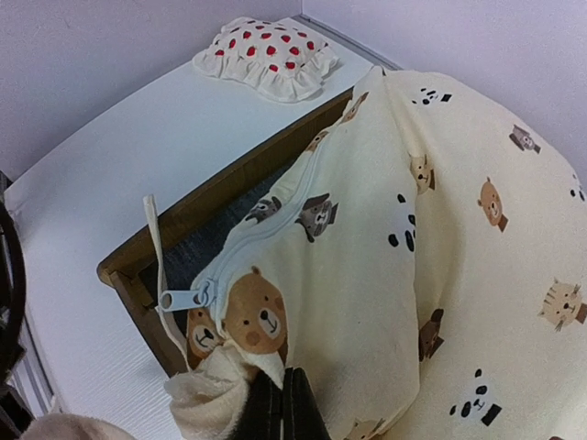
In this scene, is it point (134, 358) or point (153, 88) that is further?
point (153, 88)

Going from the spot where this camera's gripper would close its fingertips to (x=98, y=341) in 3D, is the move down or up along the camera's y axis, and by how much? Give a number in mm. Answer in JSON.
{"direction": "down", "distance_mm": 94}

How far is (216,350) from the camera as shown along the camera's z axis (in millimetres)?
87

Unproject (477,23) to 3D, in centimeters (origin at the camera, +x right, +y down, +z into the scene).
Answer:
(28.1, -29.2, 34.4)

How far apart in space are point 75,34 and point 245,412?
581 mm

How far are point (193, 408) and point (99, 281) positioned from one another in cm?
34.4

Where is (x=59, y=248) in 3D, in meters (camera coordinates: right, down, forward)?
(-0.331, 0.041, 0.375)

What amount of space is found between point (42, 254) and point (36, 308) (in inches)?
3.28

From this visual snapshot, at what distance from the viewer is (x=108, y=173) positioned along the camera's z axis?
16.88 inches

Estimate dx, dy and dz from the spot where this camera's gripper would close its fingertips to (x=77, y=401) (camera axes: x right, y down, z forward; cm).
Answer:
(-25.4, 16.7, 18.7)

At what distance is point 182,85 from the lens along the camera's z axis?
1.672ft

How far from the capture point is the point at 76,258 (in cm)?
36.7

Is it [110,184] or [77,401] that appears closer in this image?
[77,401]

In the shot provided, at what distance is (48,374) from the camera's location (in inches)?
11.52

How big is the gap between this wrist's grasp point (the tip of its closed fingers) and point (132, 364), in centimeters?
29.6

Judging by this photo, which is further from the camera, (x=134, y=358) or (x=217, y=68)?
(x=217, y=68)

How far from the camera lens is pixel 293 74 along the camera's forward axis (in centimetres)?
45.0

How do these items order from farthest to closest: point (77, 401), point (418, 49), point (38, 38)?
point (418, 49) → point (38, 38) → point (77, 401)

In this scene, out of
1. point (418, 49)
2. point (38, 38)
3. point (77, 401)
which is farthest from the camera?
point (418, 49)

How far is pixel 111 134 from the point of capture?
46.9cm

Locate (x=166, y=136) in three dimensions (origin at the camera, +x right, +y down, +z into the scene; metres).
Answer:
(-0.187, -0.131, 0.454)

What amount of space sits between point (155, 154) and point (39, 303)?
28.1 centimetres

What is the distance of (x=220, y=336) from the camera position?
0.087 m

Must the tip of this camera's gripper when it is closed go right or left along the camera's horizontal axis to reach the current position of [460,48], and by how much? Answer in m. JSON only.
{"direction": "right", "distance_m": 0.276}

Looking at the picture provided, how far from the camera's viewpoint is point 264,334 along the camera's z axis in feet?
0.281

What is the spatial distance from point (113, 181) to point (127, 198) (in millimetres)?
47

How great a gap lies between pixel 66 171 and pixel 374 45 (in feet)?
2.034
